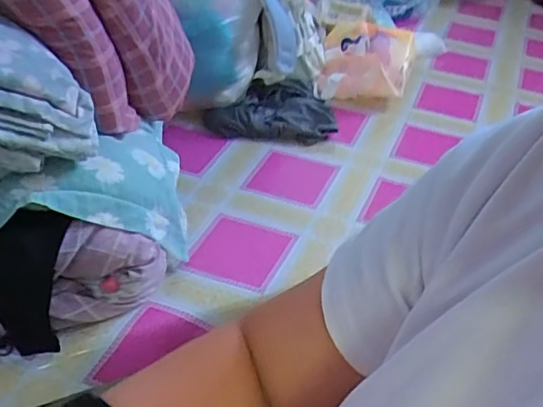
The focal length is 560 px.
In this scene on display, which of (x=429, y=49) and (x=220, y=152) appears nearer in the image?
(x=220, y=152)

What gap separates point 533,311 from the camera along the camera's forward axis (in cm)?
20.9

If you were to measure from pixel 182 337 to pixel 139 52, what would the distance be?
1.497 feet

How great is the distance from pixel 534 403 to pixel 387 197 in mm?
1002

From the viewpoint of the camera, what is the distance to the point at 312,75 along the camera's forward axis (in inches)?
54.84

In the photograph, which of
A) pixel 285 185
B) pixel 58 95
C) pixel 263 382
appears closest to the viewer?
pixel 263 382

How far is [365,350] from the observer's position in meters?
0.286

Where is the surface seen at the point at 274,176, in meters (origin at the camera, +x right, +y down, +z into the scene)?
(0.007, -0.056, 1.151)

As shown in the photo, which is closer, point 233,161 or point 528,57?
point 233,161

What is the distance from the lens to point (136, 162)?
856 mm

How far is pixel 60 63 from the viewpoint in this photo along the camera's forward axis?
738 millimetres

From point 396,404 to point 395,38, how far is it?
4.521ft

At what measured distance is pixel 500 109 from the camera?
1497mm

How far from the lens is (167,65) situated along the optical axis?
948 mm

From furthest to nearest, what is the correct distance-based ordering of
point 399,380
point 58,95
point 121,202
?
point 121,202 → point 58,95 → point 399,380

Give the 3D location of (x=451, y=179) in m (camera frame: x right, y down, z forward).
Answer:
(0.082, -0.011, 0.256)

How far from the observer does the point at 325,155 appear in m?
1.224

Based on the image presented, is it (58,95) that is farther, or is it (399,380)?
(58,95)

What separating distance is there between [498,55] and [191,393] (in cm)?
160.1

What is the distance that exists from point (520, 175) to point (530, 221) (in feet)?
0.066

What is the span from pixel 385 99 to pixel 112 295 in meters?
0.836

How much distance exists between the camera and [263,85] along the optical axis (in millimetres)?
1310

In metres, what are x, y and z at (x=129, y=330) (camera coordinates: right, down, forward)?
(-0.217, 0.194, 0.860)
